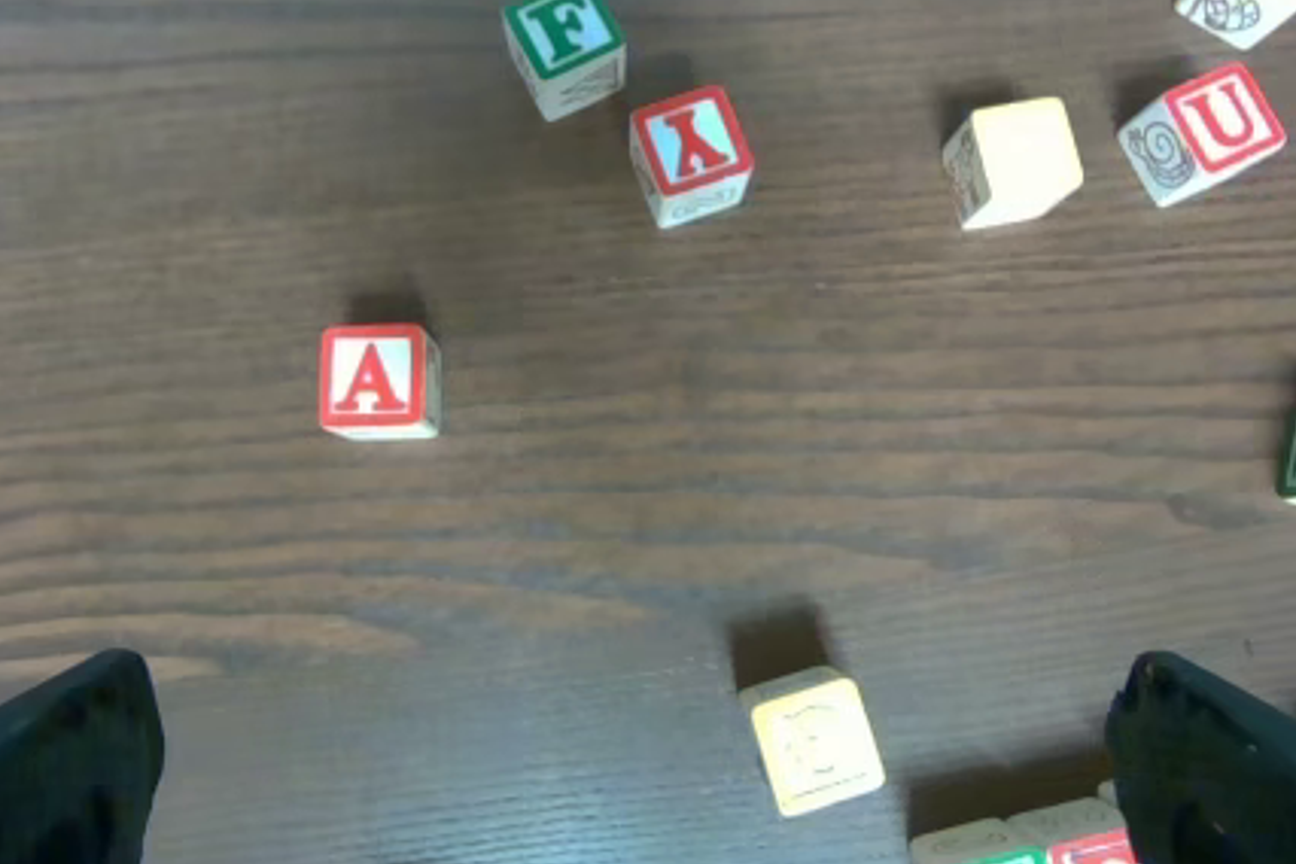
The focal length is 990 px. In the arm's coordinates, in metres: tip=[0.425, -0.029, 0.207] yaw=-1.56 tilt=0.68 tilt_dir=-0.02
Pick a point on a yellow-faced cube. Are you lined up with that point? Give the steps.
Yellow-faced cube: pixel (807, 707)
Going straight down, the gripper lands at: (603, 623)
Offset right in the image ≈ 0.057 m
Offset up in the image ≈ -0.022 m
Image right, in the arm's axes = (cos(yaw), sin(yaw)) = (cos(-1.56), sin(-1.56)) = (0.011, -1.000)
Image up, in the arm's axes = (-sin(yaw), cos(yaw)) = (1.000, 0.011)
Move = offset right × image right + offset up × image up = 0.057 × (0.011, -1.000) + (-0.022) × (1.000, 0.011) = (-0.021, -0.057) m
Target = tip + move = (0.425, -0.029) + (-0.021, -0.057) = (0.404, -0.086) m
Length of the move = √((-0.021)² + (-0.057)²) = 0.061 m
Lined up (within 0.02 m)? 0.061 ≥ 0.02, so no
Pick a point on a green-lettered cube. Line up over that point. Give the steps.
Green-lettered cube: pixel (564, 28)
Going straight down, the gripper lands at: (603, 623)
Offset right in the image ≈ -0.015 m
Offset up in the image ≈ 0.182 m
Image right, in the arm's axes = (cos(yaw), sin(yaw)) = (cos(-1.56), sin(-1.56)) = (0.011, -1.000)
Image up, in the arm's axes = (-sin(yaw), cos(yaw)) = (1.000, 0.011)
Move = offset right × image right + offset up × image up = -0.015 × (0.011, -1.000) + 0.182 × (1.000, 0.011) = (0.182, 0.017) m
Target = tip + move = (0.425, -0.029) + (0.182, 0.017) = (0.607, -0.012) m
Length of the move = √(0.182² + 0.017²) = 0.183 m
Lined up before moving (within 0.02 m)? 0.183 ≥ 0.02, so no
